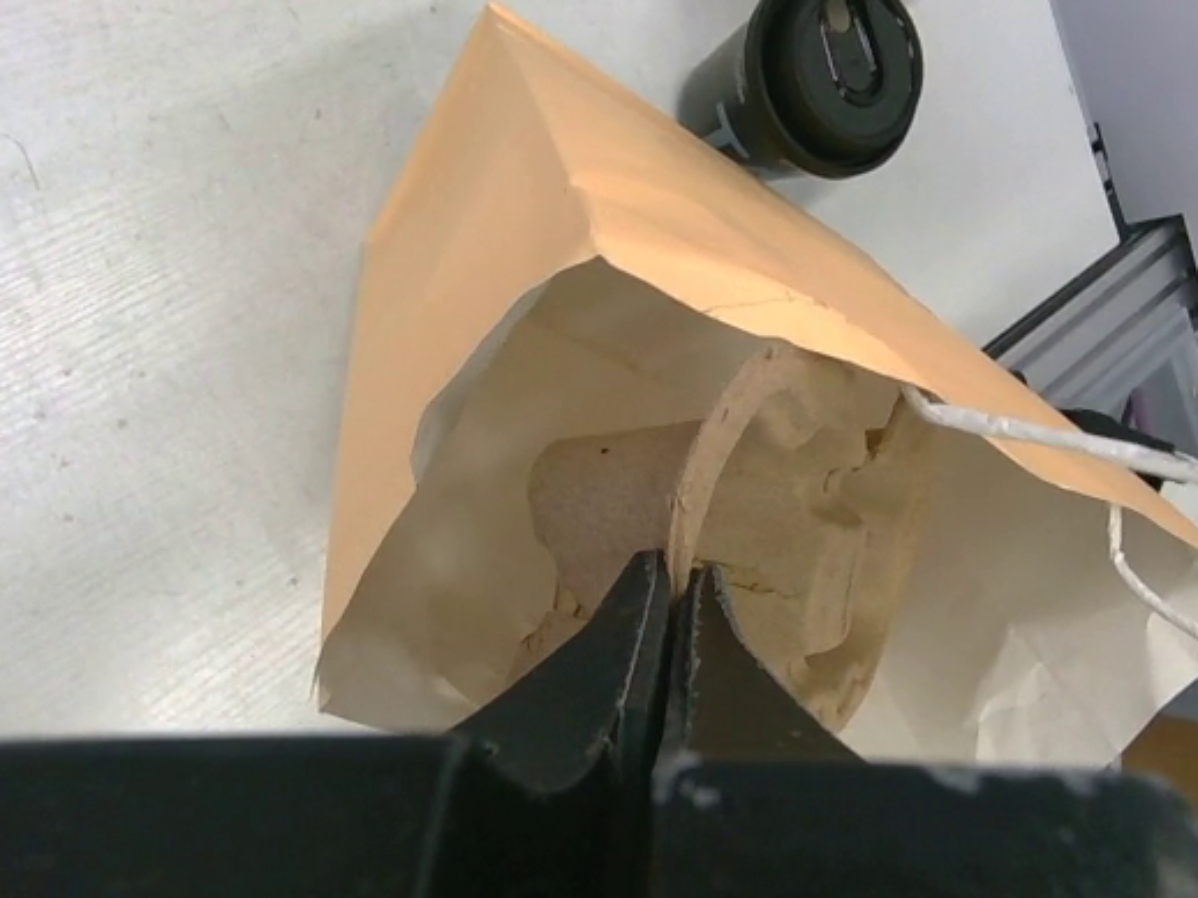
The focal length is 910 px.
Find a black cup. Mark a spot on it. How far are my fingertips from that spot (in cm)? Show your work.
Where the fingertips would meet: pixel (677, 578), depth ≈ 14.9 cm
Black cup: pixel (812, 86), depth ≈ 37.1 cm
Forward = object depth - fingertip depth = 37.1 - 14.9 = 22.2 cm
Right of the fingertips ≈ 4.8 cm
Down from the fingertips ≈ -17.5 cm
Straight-line distance = √(forward² + right² + down²) = √(22.2² + 4.8² + (-17.5)²) = 28.7 cm
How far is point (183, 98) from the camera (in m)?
0.348
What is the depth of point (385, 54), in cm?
38.5
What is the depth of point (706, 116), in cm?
42.9
